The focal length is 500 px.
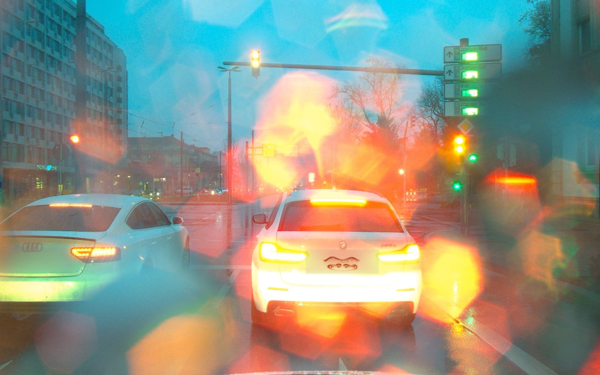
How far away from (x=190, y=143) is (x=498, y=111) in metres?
36.5

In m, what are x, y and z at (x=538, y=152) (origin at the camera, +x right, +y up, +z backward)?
(7.32, 0.95, -15.81)

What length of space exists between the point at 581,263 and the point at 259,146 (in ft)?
200

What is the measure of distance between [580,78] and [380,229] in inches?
597

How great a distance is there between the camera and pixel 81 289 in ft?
16.3

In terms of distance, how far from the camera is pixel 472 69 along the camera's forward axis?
53.3ft

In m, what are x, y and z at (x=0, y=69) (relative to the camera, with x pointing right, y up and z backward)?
(-39.86, 14.34, -66.14)

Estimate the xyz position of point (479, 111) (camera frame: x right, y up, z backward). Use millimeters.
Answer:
(5621, 2230, -16224)

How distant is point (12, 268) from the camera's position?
4931 millimetres

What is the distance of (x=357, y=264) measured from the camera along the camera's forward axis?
4.82 m

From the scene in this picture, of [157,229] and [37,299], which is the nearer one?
[37,299]

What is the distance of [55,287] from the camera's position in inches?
193

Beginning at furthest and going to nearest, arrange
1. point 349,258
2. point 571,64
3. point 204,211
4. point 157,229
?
1. point 204,211
2. point 571,64
3. point 157,229
4. point 349,258

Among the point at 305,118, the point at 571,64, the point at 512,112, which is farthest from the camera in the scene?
the point at 305,118

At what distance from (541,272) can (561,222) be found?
34.4 feet

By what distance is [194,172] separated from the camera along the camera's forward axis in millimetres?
48486

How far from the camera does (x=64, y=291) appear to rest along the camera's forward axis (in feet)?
16.0

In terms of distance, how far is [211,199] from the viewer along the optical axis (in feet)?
146

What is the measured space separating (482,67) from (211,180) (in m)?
31.7

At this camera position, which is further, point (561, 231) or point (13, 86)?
point (13, 86)

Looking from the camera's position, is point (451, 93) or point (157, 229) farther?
point (451, 93)

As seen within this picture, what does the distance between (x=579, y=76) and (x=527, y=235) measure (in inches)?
220

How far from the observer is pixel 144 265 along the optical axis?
554 cm
